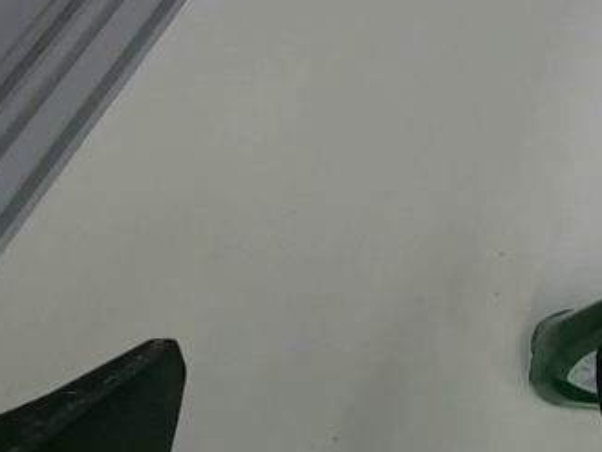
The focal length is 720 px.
Operator: So how far away from us is the spot at x=447, y=207 in this picture in centimetres? Leave out the unit.
Robot: 46.8
Operator: Depth check: which is nearer the camera, the spot at x=202, y=22 or the spot at x=344, y=392?
Robot: spot at x=344, y=392
Operator: As seen in the photo, which lies farther from the camera: the spot at x=568, y=268 or the spot at x=26, y=32?
Robot: spot at x=26, y=32
Operator: Tell me the distance from the viewpoint to the spot at x=515, y=262. I need it in centimetres. Leave out the unit.
Robot: 45.6
